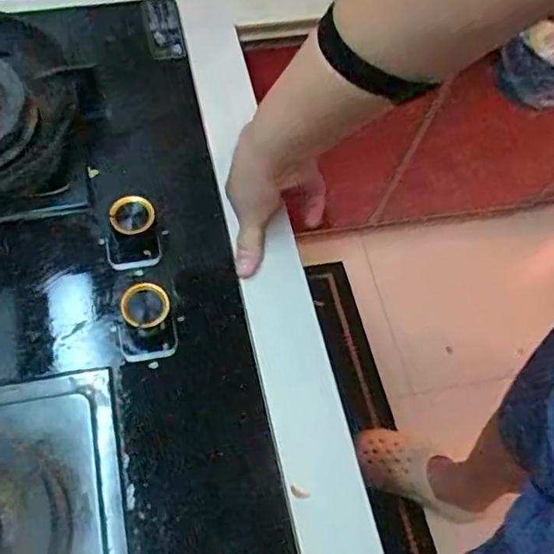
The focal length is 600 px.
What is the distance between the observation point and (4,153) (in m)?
0.588

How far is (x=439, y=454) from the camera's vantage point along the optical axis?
4.185ft

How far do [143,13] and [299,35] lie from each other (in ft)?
0.695

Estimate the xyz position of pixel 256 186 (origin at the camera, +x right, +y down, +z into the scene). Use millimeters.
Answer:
(-23, -84, 558)

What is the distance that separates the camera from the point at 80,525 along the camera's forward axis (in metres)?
0.463

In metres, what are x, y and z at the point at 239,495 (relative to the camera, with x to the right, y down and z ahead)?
(-0.036, 0.188, 0.514)

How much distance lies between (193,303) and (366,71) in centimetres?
25.9

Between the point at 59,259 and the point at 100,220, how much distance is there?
0.198 ft

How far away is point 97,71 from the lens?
2.247ft

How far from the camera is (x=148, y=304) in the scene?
0.513 m

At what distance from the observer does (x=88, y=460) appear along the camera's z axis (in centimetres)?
48.7

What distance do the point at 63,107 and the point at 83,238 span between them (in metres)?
0.154

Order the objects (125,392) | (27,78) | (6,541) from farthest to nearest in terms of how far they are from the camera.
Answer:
(27,78) → (125,392) → (6,541)

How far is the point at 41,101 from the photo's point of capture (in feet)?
2.013

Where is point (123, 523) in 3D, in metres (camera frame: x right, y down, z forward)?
(-0.126, 0.198, 0.470)

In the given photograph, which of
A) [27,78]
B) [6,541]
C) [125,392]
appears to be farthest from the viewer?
[27,78]

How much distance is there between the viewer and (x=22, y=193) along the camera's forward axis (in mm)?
586

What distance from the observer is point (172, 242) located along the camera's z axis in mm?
594

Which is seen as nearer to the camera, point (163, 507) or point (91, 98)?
point (163, 507)

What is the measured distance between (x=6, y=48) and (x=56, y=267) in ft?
0.920

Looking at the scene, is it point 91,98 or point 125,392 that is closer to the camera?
point 125,392

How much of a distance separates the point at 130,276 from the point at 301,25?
0.439 meters

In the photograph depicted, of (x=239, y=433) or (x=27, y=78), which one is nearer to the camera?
(x=239, y=433)
